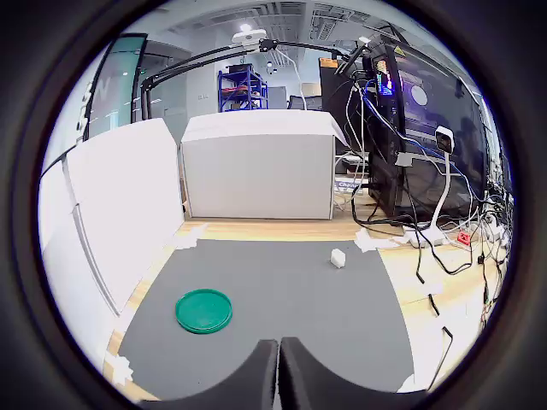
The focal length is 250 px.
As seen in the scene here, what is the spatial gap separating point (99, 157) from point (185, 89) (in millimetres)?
4315

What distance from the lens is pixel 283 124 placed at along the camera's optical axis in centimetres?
47.8

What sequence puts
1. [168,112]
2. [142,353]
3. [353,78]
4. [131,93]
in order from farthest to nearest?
[168,112]
[131,93]
[353,78]
[142,353]

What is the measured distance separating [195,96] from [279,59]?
8.251 ft

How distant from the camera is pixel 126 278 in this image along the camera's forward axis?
303mm

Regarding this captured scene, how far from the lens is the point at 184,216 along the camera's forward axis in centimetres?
59.0

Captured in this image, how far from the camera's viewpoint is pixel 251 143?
483 mm

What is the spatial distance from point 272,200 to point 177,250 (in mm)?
234

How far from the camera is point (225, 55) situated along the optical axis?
421mm

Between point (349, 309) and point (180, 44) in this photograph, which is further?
point (180, 44)

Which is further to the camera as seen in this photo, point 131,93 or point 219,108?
point 219,108

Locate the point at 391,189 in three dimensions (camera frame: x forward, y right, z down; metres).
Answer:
(0.486, 0.261, -0.051)

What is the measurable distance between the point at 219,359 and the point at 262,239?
0.29 m

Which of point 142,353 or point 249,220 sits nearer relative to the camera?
point 142,353

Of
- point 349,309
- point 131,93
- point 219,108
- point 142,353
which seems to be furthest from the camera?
point 219,108

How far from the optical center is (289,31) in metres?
3.36

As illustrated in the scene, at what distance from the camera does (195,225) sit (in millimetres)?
543

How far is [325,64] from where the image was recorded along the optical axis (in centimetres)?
61.5

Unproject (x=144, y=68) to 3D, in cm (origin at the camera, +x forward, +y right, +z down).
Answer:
(206.5, -187.3, -203.8)

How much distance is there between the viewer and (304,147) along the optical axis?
18.76 inches

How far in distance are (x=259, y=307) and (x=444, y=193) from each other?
1.492 ft

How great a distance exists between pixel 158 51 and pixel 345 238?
3550 mm

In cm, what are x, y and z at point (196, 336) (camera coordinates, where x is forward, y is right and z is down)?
(25.0, -10.3, 16.1)
